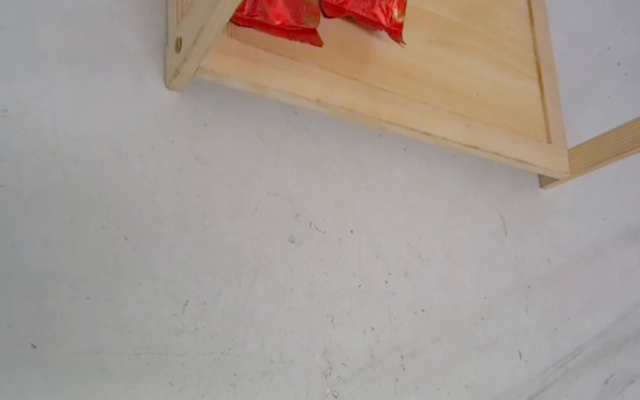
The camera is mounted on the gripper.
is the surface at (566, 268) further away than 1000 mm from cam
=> no
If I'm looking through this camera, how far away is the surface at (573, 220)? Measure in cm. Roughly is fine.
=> 46 cm from the camera.
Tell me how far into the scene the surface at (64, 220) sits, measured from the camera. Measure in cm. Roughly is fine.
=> About 22 cm.
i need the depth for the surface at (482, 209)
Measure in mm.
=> It's about 390 mm away.
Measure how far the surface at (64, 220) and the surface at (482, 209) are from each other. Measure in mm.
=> I get 280 mm.
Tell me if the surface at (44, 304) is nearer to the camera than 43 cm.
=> yes
